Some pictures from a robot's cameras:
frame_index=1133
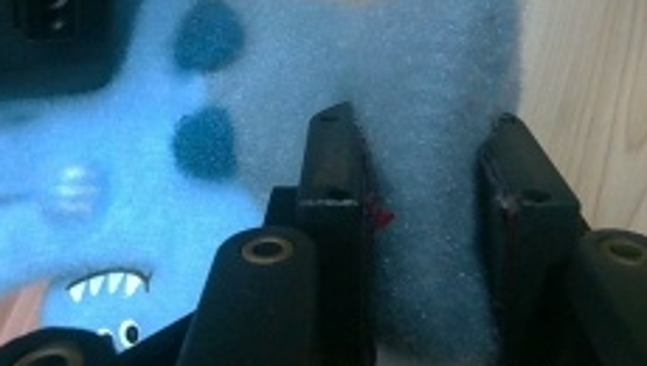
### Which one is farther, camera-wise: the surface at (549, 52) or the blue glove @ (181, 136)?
The surface at (549, 52).

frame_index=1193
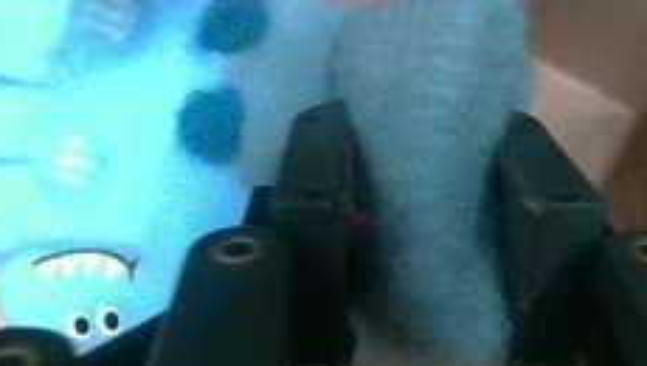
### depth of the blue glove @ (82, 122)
Roughly 4.1 in.

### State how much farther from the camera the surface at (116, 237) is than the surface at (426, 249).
Roughly 0.9 in.

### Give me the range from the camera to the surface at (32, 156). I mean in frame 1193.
Roughly 4.2 in.

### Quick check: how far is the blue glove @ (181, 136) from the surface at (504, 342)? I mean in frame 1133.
Roughly 2.9 in.

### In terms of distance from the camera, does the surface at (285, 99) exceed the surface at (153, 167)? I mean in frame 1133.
No.

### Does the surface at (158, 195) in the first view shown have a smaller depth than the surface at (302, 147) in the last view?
No.

